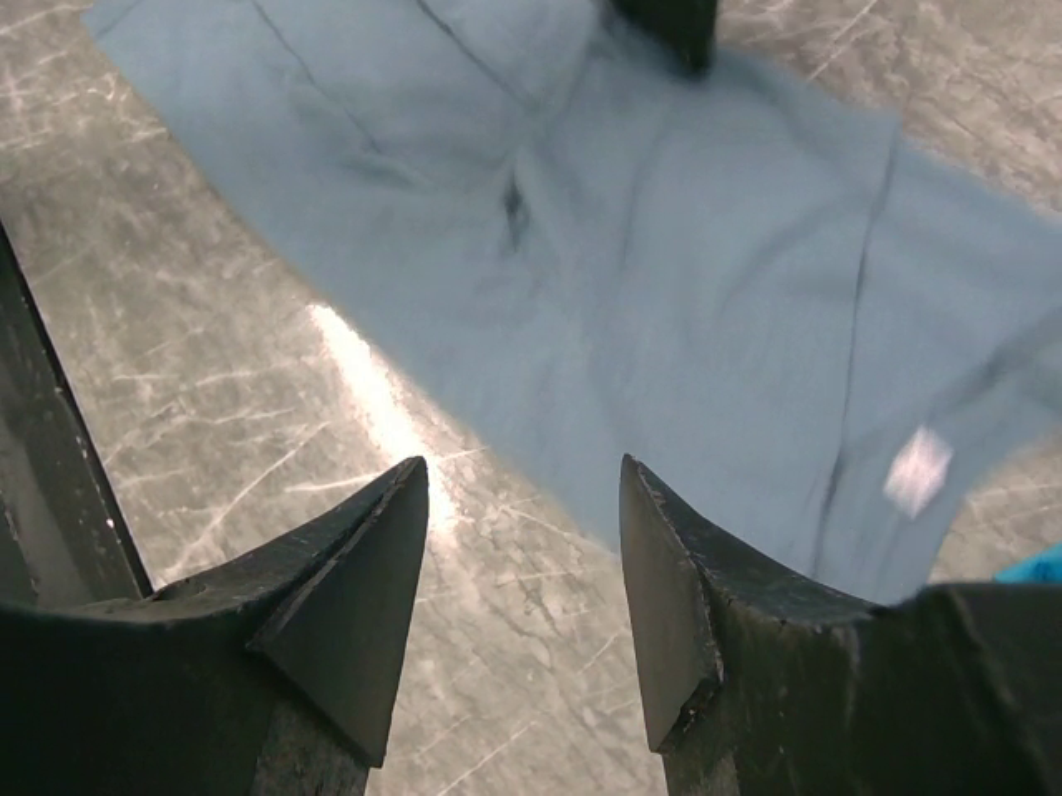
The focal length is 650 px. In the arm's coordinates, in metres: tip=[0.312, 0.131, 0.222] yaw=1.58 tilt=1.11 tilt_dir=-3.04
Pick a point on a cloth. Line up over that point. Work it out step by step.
Cloth: at (717, 281)
Going straight down, the gripper lands at: (609, 514)
Error right in the image ≈ 0.062 m
Error up in the image ≈ 0.127 m
Image right, in the arm's axes = (cos(yaw), sin(yaw)) = (cos(1.58), sin(1.58)) = (-0.009, 1.000)
Image up, in the arm's axes = (-sin(yaw), cos(yaw)) = (-1.000, -0.009)
Move = error right × image right + error up × image up = 0.062 × (-0.009, 1.000) + 0.127 × (-1.000, -0.009) = (-0.128, 0.061) m
Goal = tip + move = (0.312, 0.131) + (-0.128, 0.061) = (0.184, 0.192) m
Distance to move = √((-0.128)² + 0.061²) = 0.142 m
Lined up before moving (within 0.02 m)? 0.142 ≥ 0.02, so no
